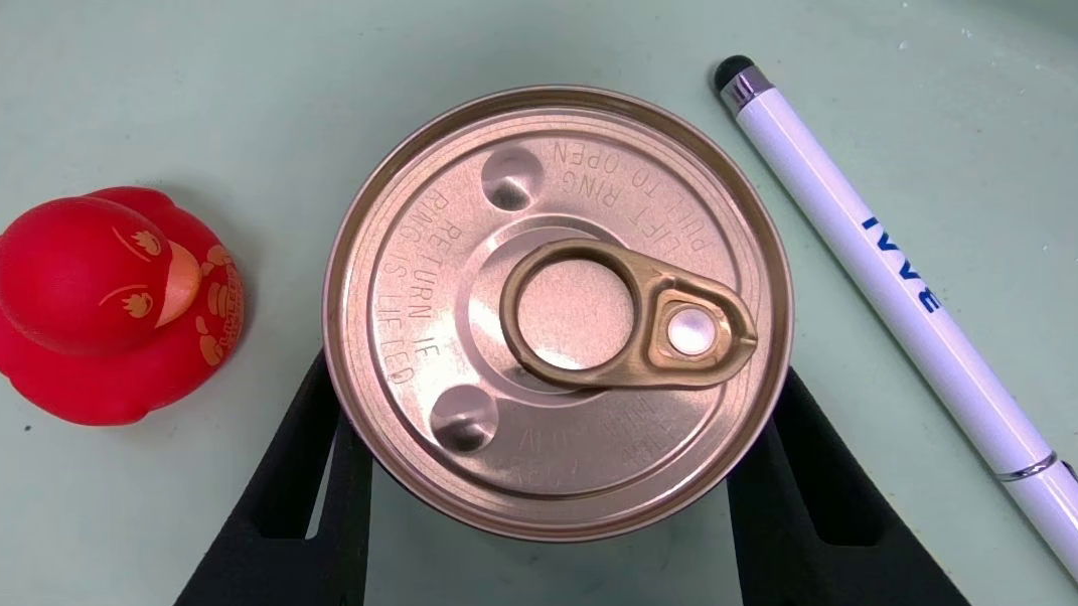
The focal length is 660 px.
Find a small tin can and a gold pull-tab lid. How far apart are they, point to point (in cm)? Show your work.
Small tin can: pixel (556, 298), depth ~ 9.4 cm
Gold pull-tab lid: pixel (690, 345), depth ~ 9.2 cm
Offset across the image ~ 2.0 cm
Depth offset = 9.4 - 9.2 = 0.2 cm
Straight-line distance = sqrt(offset across the image**2 + depth offset**2) = sqrt(2.0**2 + 0.2**2) = 2.0 cm
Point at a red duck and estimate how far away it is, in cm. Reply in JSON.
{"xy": [100, 295], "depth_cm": 9.8}
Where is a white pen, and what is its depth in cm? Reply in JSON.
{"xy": [1044, 486], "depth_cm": 11.5}
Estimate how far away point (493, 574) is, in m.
0.123
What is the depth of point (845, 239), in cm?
12.5
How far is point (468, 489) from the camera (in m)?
0.093
